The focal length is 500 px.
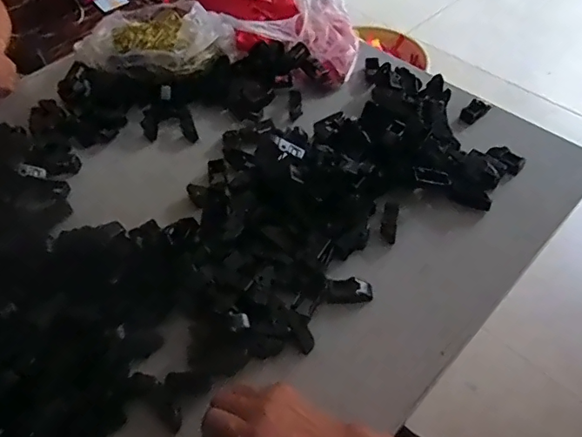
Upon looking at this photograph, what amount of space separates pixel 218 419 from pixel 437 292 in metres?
0.270

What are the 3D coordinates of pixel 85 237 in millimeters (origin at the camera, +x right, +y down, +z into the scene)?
(-231, 21, 582)

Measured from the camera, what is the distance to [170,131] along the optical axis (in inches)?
28.44

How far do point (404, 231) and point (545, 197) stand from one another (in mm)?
188

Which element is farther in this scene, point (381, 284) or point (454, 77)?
point (454, 77)

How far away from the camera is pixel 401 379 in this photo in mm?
505

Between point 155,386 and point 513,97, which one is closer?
point 155,386

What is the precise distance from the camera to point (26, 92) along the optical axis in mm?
817

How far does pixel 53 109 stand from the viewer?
74.2 cm

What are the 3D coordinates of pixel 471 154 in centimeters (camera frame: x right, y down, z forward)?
(23.3, -8.3, 63.6)

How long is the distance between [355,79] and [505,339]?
2.115 ft

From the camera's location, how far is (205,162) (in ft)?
2.232

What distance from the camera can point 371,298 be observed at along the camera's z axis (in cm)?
54.4

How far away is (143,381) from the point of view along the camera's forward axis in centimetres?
50.5

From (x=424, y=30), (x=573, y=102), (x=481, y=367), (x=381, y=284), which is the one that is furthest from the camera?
(x=573, y=102)

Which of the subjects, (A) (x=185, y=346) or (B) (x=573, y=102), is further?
(B) (x=573, y=102)

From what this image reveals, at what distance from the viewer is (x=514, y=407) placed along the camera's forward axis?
96.1 cm

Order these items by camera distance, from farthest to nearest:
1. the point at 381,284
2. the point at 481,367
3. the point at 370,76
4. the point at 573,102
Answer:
the point at 573,102
the point at 481,367
the point at 370,76
the point at 381,284

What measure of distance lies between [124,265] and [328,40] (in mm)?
474

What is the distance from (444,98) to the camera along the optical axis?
674 mm

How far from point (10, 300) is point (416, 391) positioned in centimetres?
42.1

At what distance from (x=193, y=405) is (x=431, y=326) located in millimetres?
252

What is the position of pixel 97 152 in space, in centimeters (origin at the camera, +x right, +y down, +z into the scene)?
(-26.6, -9.1, 70.6)
